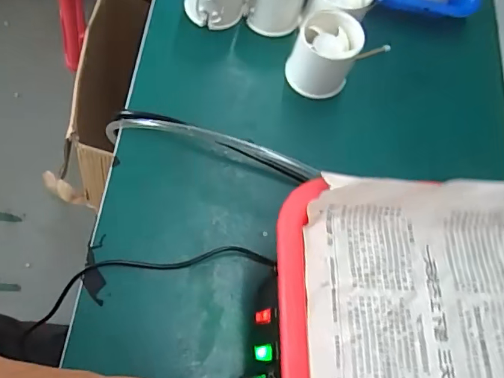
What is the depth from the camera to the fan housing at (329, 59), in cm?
38.4
